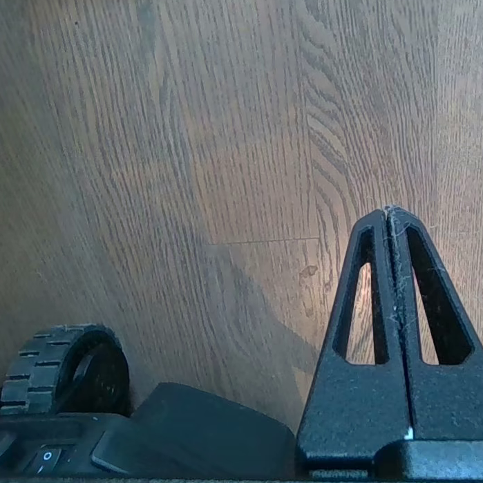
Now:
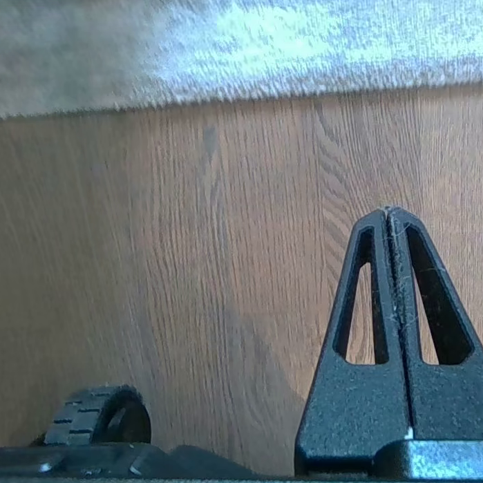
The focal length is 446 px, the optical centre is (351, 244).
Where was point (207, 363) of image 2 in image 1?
[182, 296]
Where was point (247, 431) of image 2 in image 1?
[233, 362]
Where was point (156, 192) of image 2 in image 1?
[86, 94]
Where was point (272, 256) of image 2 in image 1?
[246, 176]
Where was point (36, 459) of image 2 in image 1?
out of view
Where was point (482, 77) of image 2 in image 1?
out of view
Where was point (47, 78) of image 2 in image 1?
out of view
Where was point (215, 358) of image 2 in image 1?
[190, 291]
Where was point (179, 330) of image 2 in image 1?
[144, 262]
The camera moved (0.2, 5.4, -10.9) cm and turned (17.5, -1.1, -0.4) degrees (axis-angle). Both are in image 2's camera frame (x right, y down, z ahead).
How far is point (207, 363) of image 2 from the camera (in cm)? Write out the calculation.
In image 1: (182, 296)
Lens distortion: small
Without the rotation = (182, 296) rotated by (-17.5, 1.1, 0.4) degrees = (177, 442)
Disparity in y = 442 - 363 = 79 px
Pixels from centre = 442 - 244 = 198 px
Depth = (focal length · move down - pixels from centre · move ahead) / disparity = (446 · 5.4 - 198 · (-10.9)) / 79 = (2408.4 - (-2158.2)) / 79 = 4566.6 / 79 = 57.8 cm
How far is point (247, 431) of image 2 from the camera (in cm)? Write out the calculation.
In image 1: (233, 362)
Lens distortion: small
Without the rotation = (233, 362) rotated by (-17.5, 1.1, 0.4) degrees = (225, 524)
Disparity in y = 524 - 431 = 93 px
Pixels from centre = 524 - 244 = 280 px
Depth = (focal length · move down - pixels from centre · move ahead) / disparity = (446 · 5.4 - 280 · (-10.9)) / 93 = (2408.4 - (-3052)) / 93 = 5460.4 / 93 = 58.7 cm
